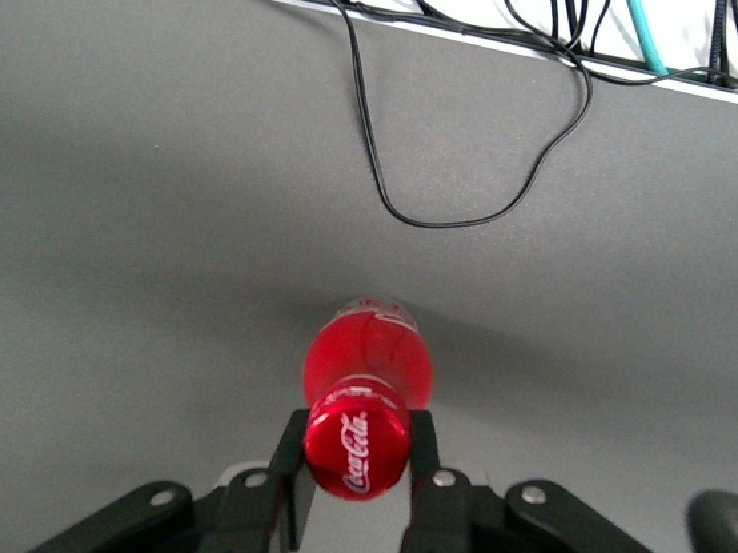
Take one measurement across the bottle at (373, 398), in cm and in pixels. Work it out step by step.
Actual span ≈ 4.1 cm
Edges: (307, 398), (428, 398)
Span in pixels = 428 - 307 = 121 px
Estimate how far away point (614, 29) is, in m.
0.312
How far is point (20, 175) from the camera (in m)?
0.297
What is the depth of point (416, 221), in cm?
30.7
